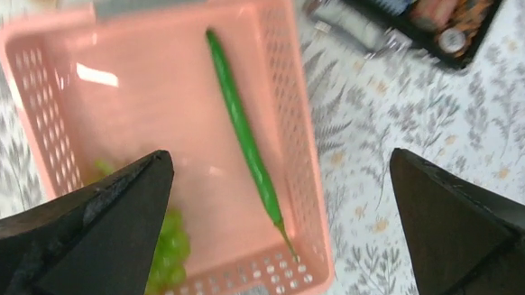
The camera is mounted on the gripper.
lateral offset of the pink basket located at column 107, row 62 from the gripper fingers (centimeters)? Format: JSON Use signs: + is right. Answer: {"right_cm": -15.8}
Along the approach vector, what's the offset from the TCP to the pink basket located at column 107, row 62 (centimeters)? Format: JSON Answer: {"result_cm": 17.5}
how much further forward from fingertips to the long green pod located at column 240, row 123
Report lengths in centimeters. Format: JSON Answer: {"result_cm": 15.5}
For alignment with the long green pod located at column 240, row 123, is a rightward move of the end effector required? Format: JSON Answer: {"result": false}
